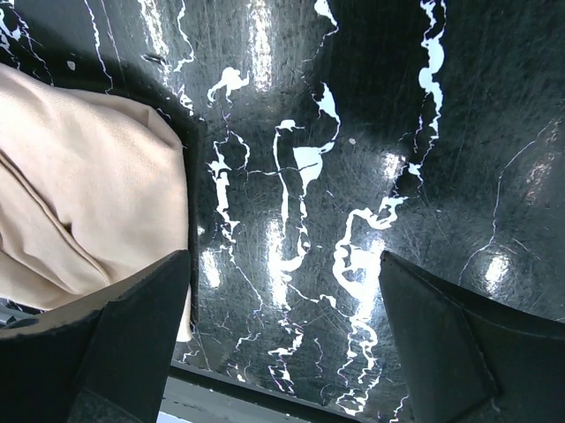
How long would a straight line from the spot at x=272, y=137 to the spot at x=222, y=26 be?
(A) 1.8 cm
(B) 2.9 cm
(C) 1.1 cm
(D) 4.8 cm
D
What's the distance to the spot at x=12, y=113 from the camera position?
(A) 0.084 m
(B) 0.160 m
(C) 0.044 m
B
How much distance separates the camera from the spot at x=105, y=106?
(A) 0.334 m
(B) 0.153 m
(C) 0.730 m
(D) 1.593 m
B
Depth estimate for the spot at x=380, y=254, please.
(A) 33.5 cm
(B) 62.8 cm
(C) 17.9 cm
C
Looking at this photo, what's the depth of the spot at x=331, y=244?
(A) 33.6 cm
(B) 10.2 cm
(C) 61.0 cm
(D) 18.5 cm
D
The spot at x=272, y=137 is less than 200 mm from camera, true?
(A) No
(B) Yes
B
